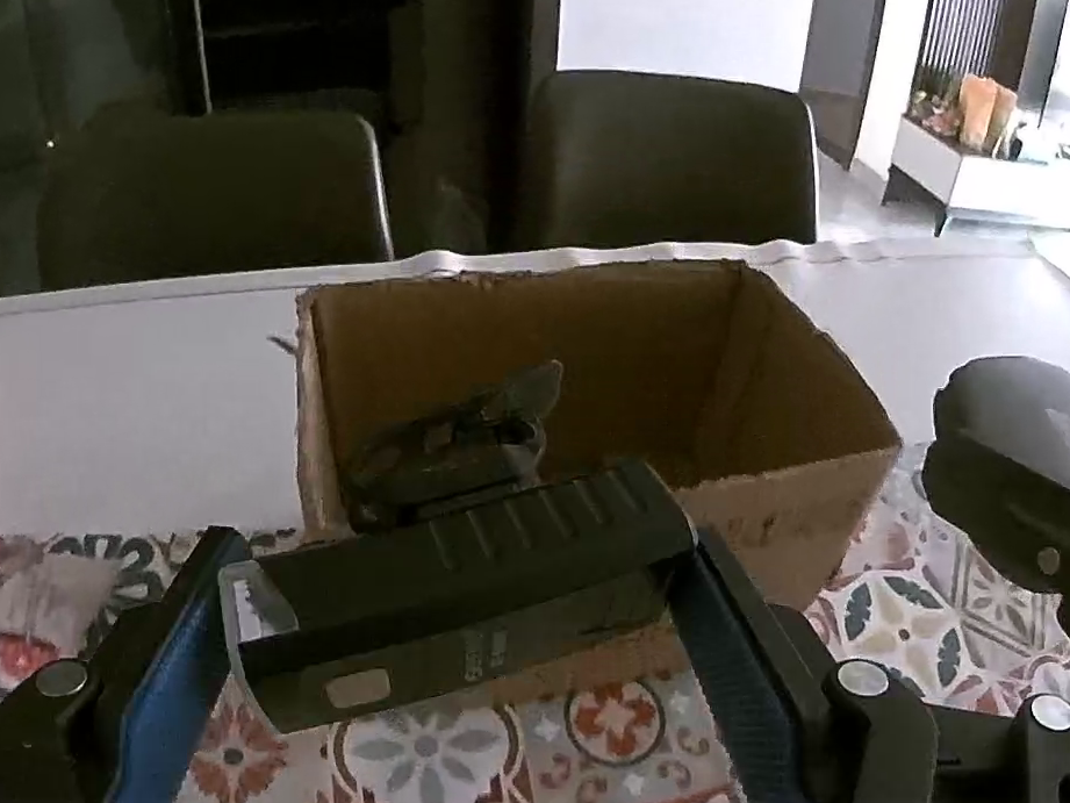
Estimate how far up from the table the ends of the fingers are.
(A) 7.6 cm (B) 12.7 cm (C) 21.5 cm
(C)
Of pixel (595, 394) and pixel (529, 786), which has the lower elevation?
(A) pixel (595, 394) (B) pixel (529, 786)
(B)
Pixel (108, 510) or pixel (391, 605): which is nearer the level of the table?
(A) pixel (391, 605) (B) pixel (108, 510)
(B)
